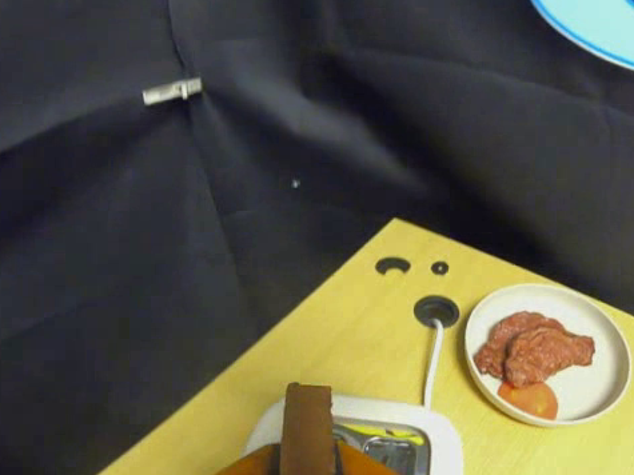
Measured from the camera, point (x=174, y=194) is 74.6 centimeters away.
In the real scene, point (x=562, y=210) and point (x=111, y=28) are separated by 69.6 centimeters, point to point.
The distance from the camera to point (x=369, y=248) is 61.0 centimeters.
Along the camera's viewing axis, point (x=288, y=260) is 85.9 centimeters out.
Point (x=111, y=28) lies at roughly 53.2 centimeters from the camera.
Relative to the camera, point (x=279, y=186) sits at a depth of 81.3 centimeters.
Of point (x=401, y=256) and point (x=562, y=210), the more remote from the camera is point (x=401, y=256).
